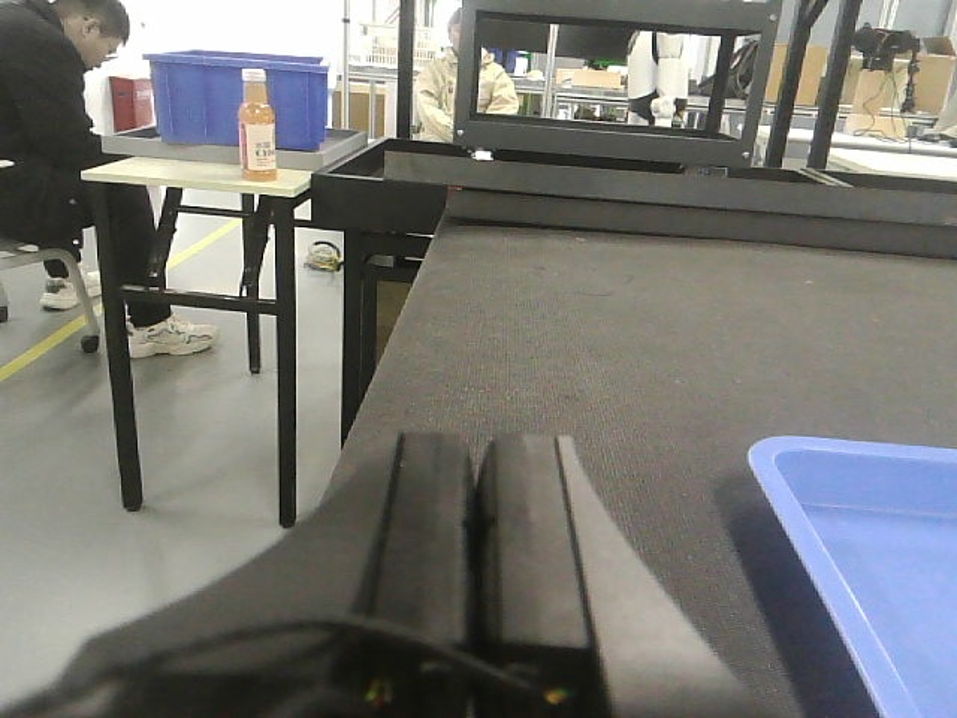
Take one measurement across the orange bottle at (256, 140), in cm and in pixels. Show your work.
Actual span ≈ 17.9 cm
Edge pixels: (253, 69), (259, 179)
Span in pixels = √((259 − 253)² + (179 − 69)²) = 110 px
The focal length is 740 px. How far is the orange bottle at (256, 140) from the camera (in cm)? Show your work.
Distance = focal length × actual span / span in pixels = 740 × 17.9 / 110 = 120.4 cm
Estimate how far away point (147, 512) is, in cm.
176.4
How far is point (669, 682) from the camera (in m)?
0.065
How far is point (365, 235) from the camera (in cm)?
126.2
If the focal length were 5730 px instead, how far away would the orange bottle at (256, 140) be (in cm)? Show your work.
Distance = focal length × actual span / span in pixels = 5730 × 17.9 / 110 = 932.4 cm
